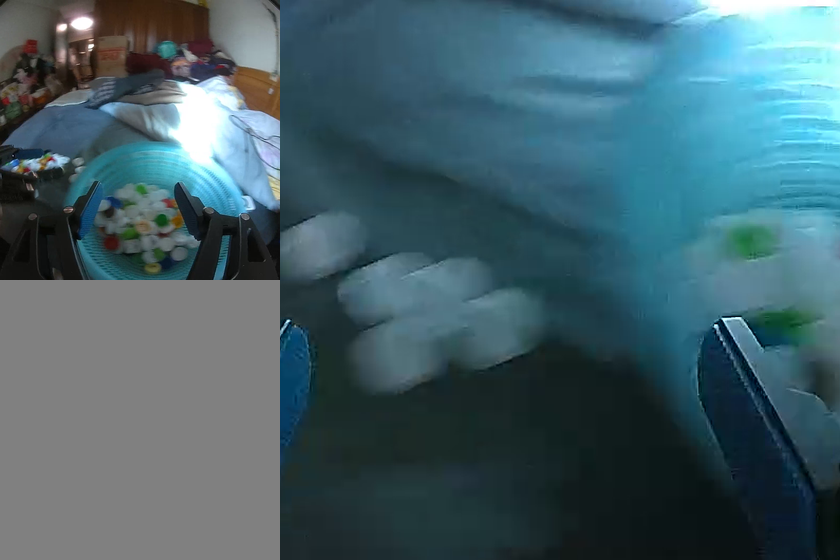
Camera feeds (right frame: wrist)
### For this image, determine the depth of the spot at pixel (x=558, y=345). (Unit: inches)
About 12.4 in.

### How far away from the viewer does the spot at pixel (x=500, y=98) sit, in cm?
About 43.6 cm.

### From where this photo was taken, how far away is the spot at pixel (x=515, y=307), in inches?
About 12.7 in.

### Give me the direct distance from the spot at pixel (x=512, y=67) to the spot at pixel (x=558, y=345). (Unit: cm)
About 24.4 cm.

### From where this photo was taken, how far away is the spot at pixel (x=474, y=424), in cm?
About 28.1 cm.

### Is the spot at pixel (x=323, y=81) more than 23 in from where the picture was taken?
Nope.

